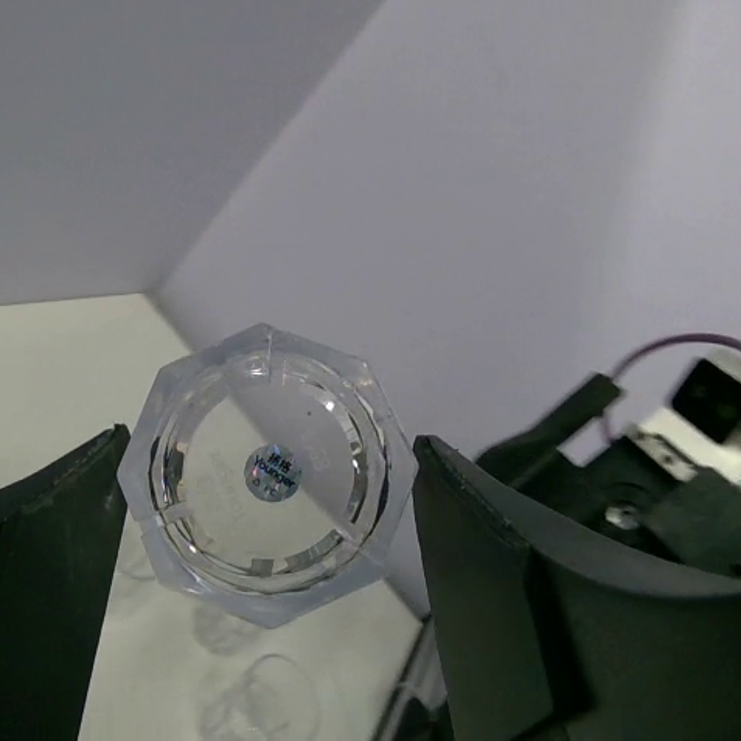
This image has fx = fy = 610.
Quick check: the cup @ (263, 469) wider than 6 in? no
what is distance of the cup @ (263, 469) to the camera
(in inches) 5.5
